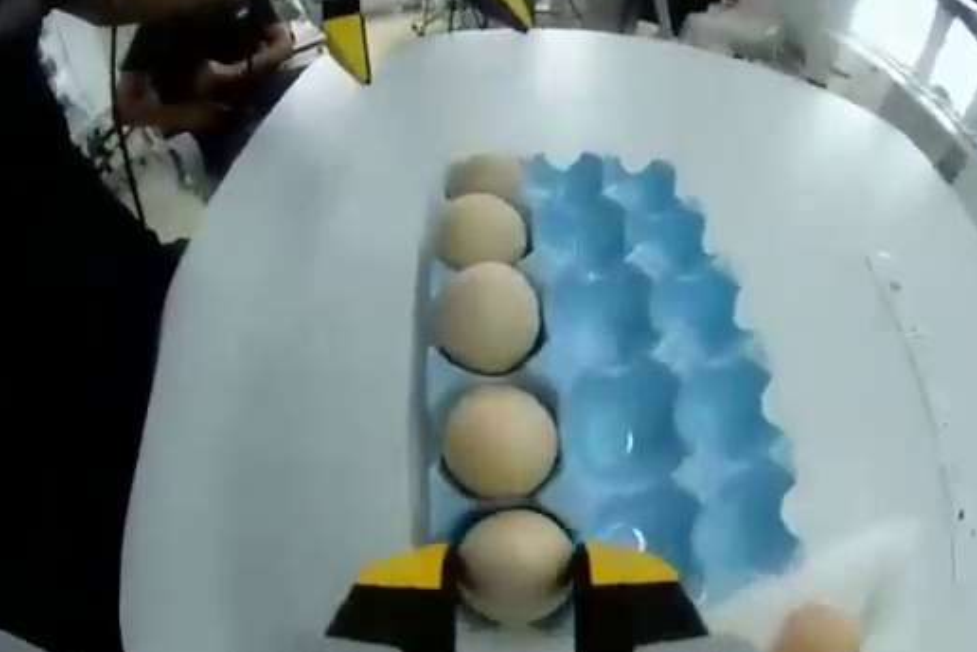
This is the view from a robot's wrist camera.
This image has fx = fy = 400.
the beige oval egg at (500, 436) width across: 0.037 meters.
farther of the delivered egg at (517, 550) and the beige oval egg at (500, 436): The beige oval egg.
